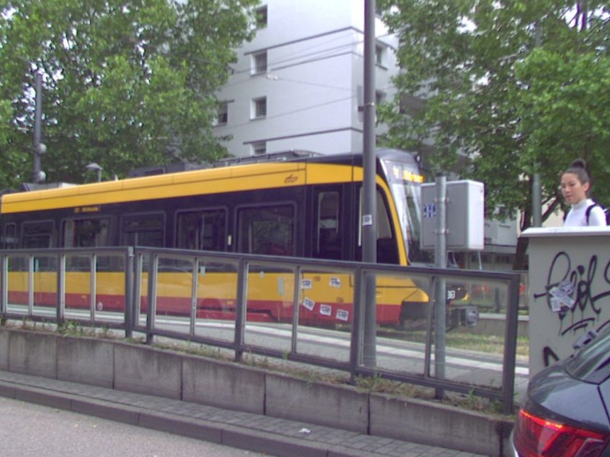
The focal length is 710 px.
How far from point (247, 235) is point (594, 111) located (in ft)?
72.5

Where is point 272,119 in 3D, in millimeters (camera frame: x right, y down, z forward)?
(-2049, -6412, 43312)

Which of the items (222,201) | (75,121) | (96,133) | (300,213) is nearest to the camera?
(222,201)

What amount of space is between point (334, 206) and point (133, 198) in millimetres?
5397

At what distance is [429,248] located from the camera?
5.32m

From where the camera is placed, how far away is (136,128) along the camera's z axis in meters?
37.4

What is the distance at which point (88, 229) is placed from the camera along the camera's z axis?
20.4 meters

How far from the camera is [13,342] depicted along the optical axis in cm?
810

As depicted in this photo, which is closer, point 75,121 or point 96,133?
point 96,133

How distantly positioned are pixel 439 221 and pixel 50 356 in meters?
4.71

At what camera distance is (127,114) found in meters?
38.3

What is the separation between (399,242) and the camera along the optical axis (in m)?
14.5

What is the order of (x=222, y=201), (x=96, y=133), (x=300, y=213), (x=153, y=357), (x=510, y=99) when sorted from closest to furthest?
(x=153, y=357) → (x=222, y=201) → (x=300, y=213) → (x=510, y=99) → (x=96, y=133)

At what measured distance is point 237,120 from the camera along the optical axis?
4488 centimetres

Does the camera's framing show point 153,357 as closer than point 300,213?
Yes

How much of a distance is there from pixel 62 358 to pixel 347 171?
6608 mm

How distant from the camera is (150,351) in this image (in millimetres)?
6694

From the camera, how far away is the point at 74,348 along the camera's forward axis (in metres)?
7.43

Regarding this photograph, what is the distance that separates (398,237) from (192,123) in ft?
84.6

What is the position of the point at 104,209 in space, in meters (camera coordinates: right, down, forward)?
(-4.73, -0.43, 16.40)

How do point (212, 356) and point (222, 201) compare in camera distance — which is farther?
point (222, 201)

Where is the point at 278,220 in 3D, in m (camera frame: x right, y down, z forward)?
(-0.62, -0.18, 16.44)

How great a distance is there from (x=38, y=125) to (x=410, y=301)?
3008cm
